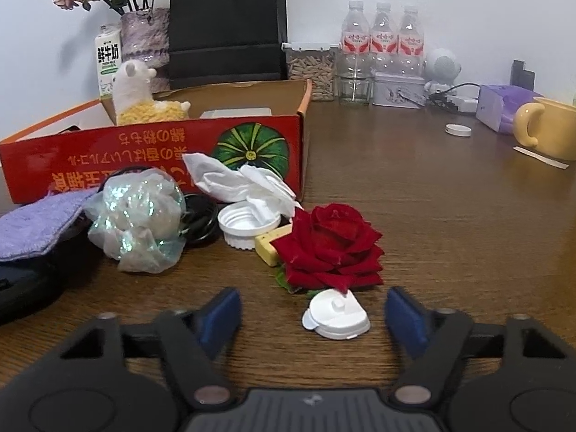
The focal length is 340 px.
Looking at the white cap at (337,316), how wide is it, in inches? 1.1 in.
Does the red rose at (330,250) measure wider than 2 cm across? Yes.
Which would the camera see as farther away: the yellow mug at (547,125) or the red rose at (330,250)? The yellow mug.
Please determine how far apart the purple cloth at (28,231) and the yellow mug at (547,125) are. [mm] 582 mm.
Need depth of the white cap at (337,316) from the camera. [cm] 15.3 cm.
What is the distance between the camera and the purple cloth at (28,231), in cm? 15.0 cm.
